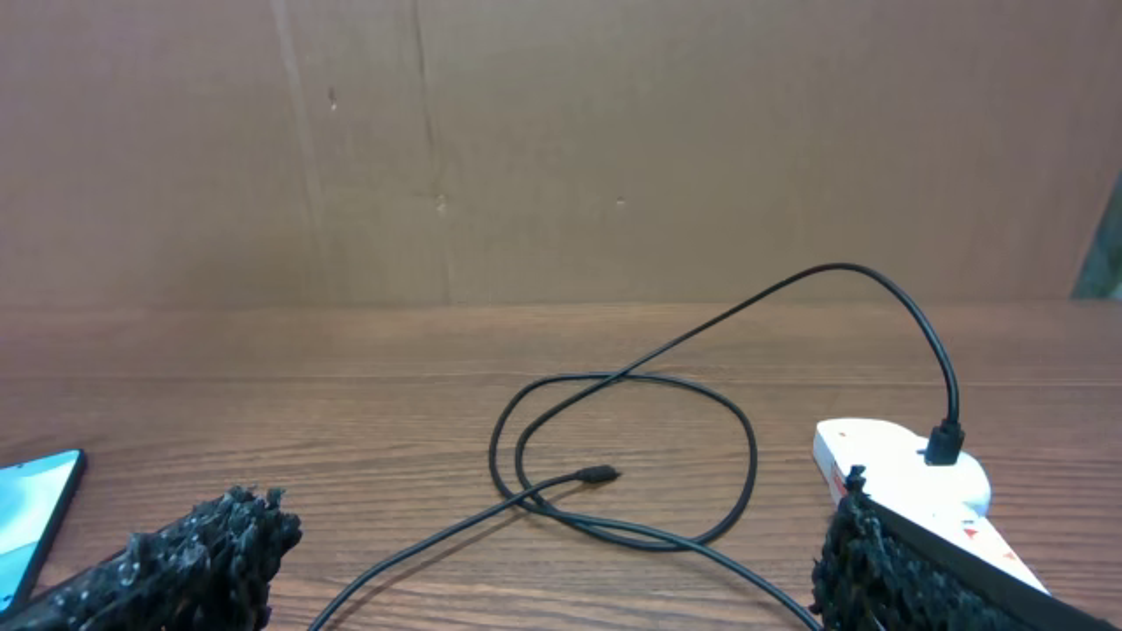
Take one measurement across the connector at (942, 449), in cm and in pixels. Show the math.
Physical size ≈ 2.3 cm
Opposite edges: (936, 466), (952, 425)
Size in pixels = √((952 − 936)² + (466 − 425)²) = 44 px
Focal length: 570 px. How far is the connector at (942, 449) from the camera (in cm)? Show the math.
Depth = focal length × physical size / size in pixels = 570 × 2.3 / 44 = 29.8 cm
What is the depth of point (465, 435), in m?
0.43
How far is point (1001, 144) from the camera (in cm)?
54.0
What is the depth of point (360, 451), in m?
0.42
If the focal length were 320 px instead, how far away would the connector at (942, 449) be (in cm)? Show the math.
Depth = focal length × physical size / size in pixels = 320 × 2.3 / 44 = 16.7 cm
